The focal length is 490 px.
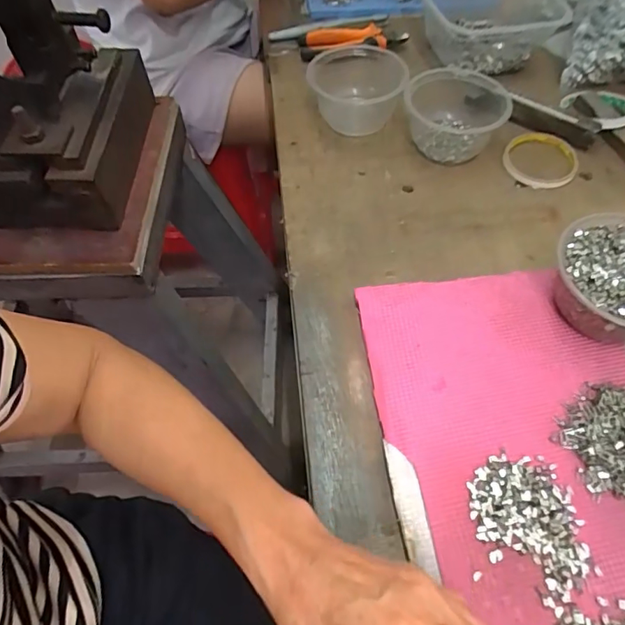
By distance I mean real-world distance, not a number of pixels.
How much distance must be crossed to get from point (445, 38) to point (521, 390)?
0.514 meters

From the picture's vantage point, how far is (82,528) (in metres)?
0.459

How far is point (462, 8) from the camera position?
72.4cm

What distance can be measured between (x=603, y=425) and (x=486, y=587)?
14.9 centimetres

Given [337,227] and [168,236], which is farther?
[168,236]

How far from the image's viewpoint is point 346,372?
41.9 centimetres

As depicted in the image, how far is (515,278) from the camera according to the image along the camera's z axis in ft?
1.461

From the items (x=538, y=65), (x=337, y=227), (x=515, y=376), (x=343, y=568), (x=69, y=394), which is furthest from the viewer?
(x=538, y=65)

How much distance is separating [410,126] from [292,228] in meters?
0.194

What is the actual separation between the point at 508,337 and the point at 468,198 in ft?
0.579

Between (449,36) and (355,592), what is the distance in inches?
26.46

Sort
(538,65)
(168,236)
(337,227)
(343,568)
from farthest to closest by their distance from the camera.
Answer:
(168,236), (538,65), (337,227), (343,568)

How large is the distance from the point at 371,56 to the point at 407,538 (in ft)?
1.794

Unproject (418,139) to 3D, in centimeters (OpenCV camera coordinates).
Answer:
(12.6, -20.5, 55.9)

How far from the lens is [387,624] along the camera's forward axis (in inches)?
9.42

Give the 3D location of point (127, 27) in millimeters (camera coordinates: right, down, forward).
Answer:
(-320, -496, 841)

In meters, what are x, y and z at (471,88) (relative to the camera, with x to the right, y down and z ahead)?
(0.190, -0.269, 0.560)

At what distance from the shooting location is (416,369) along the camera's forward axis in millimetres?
407

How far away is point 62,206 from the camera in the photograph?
52.7 centimetres

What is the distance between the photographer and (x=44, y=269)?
53.7 centimetres

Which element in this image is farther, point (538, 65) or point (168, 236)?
point (168, 236)

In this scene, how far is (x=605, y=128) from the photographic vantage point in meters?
0.537

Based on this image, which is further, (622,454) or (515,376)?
(515,376)
